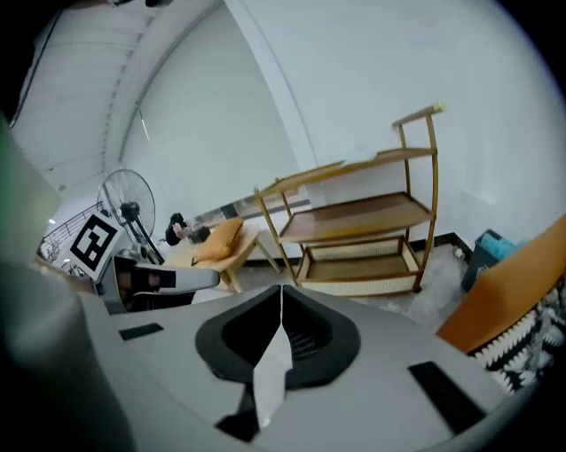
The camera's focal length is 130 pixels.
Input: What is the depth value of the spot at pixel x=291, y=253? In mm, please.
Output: 1023 mm.
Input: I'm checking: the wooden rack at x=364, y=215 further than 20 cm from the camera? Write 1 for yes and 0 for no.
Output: 1
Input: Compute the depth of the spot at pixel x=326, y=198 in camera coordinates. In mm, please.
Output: 727 mm.
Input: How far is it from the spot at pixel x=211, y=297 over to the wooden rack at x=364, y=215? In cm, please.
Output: 129.6 cm.
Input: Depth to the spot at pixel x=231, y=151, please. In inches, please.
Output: 37.3 in.
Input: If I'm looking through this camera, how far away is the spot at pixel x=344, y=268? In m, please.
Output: 0.799 m.
